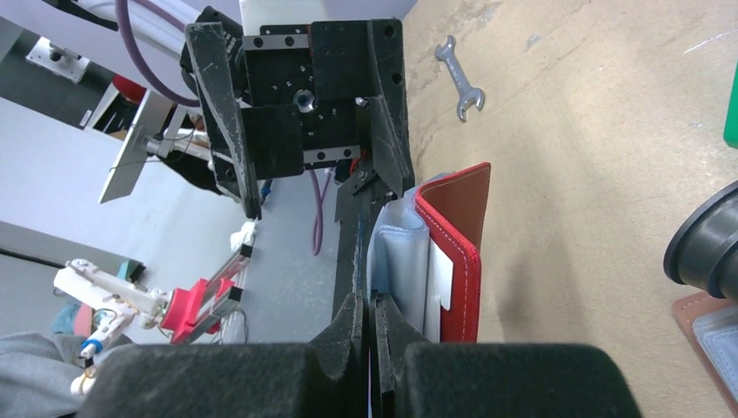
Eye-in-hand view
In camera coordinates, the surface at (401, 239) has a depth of 14.1 centimetres.
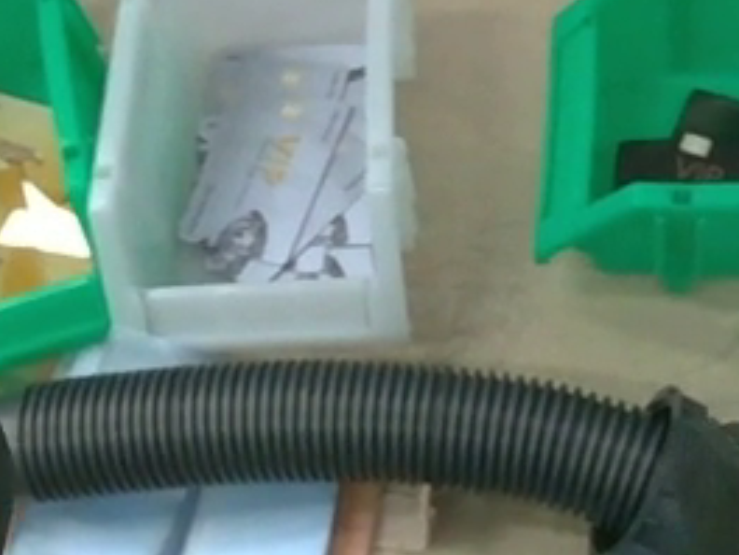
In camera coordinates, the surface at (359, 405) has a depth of 44.1 centimetres.
